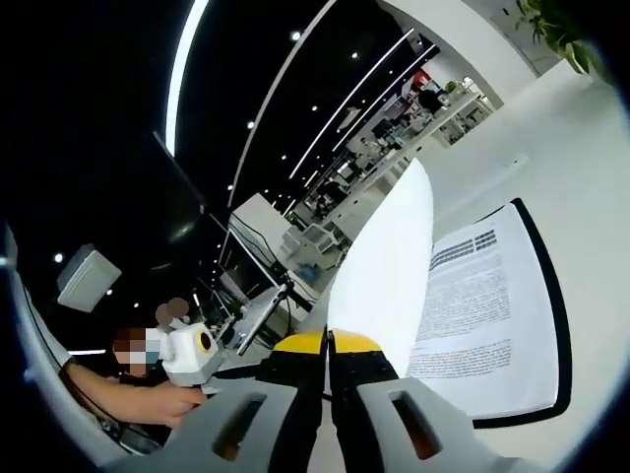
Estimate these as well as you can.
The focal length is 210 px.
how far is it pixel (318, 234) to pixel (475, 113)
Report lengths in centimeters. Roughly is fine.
377 cm
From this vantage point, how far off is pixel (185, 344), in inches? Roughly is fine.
Approximately 7 in.
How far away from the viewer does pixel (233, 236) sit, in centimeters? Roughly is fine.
Approximately 61 cm.
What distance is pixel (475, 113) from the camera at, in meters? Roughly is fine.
Roughly 2.50 m from the viewpoint.
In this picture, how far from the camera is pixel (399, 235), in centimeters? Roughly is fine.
Roughly 14 cm.
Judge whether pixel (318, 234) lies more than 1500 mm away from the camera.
yes
